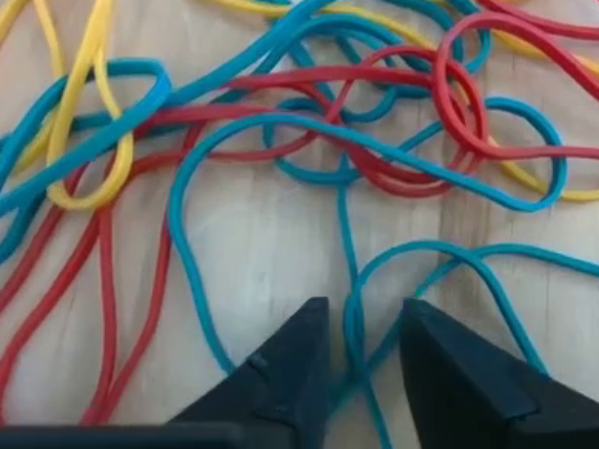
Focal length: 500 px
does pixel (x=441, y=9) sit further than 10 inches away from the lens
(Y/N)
N
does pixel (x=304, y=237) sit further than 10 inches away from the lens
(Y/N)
N
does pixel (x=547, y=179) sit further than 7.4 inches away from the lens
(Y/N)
N
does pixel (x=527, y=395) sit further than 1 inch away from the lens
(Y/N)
Y
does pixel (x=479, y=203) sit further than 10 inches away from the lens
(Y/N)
N
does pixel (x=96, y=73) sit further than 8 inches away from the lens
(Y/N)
N
